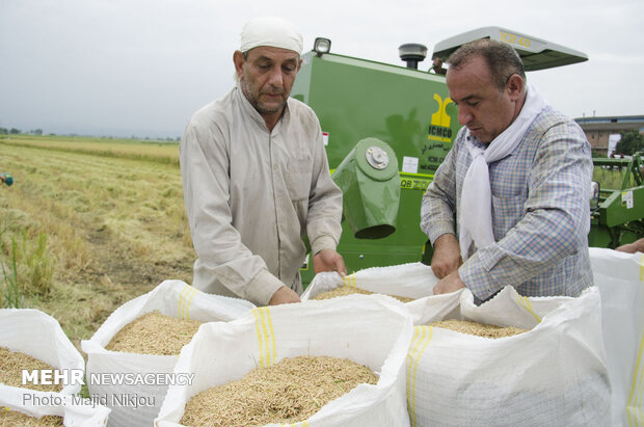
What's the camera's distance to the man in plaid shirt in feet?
6
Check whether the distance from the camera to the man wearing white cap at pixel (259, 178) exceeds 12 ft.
No.
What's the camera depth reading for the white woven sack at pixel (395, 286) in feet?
6
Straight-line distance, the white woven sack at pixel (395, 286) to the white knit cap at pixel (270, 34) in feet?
3
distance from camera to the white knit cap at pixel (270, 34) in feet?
6
